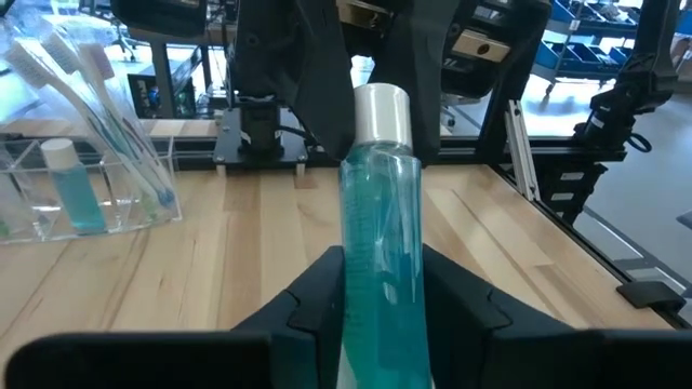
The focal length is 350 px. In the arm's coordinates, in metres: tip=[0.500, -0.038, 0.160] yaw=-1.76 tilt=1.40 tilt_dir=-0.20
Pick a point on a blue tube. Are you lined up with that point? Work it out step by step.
Blue tube: at (381, 249)
Going straight down, the gripper lands at: (380, 258)
Error right in the picture ≈ -0.003 m
Error up in the picture ≈ -0.013 m, ignoring height (the point only appears above the landing spot because of the viewpoint)
Picture right, in the arm's axes = (cos(yaw), sin(yaw)) = (cos(-1.76), sin(-1.76)) = (-0.188, -0.982)
Picture up, in the arm's axes = (-sin(yaw), cos(yaw)) = (0.982, -0.188)
Move = error right × picture right + error up × picture up = -0.003 × (-0.188, -0.982) + (-0.013) × (0.982, -0.188) = (-0.012, 0.005) m
New position = tip + move = (0.500, -0.038) + (-0.012, 0.005) = (0.488, -0.033) m
Length of the move = √((-0.012)² + 0.005²) = 0.013 m
Lined up (within 0.02 m)? 0.013 < 0.02, so yes
